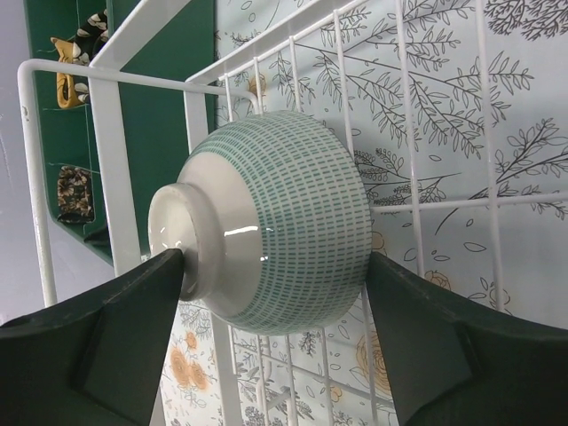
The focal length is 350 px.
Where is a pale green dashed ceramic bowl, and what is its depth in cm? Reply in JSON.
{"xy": [264, 210], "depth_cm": 12.7}
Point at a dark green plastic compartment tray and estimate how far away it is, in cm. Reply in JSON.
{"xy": [182, 49], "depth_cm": 24.5}
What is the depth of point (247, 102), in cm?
25.3
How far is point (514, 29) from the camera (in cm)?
13.5
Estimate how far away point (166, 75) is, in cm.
24.0
